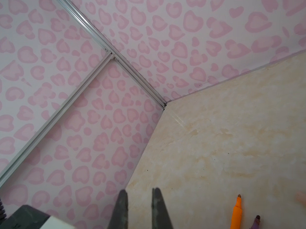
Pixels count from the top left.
How deep is the bare orange pen seen at (235, 222) relative to the fingertips, in the gripper's pointing direction? Measure in cm.

11.9 cm

State the lateral offset of the bare orange pen seen at (235, 222) with respect to the gripper tips. Measure in cm.

18.5 cm right

